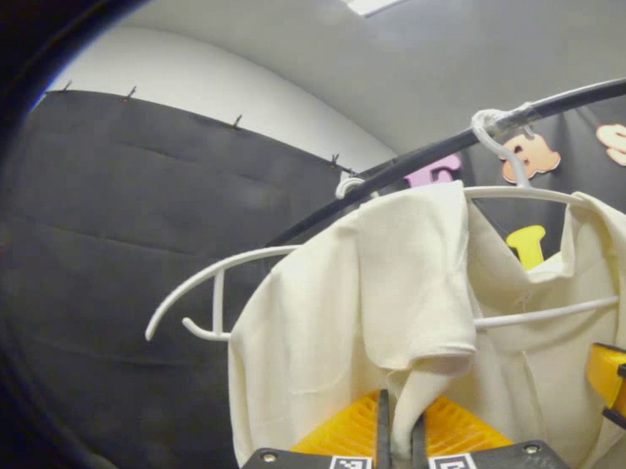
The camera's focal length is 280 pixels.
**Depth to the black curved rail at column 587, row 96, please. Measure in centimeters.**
around 10.6 centimeters

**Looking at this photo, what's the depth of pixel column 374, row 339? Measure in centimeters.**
around 12.3 centimeters

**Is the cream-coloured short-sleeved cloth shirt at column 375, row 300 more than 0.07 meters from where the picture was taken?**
yes

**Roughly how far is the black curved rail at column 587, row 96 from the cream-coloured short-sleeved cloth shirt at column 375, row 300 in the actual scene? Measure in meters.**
around 0.255 meters

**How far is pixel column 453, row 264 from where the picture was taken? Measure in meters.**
around 0.108 meters

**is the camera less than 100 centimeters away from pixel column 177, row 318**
yes

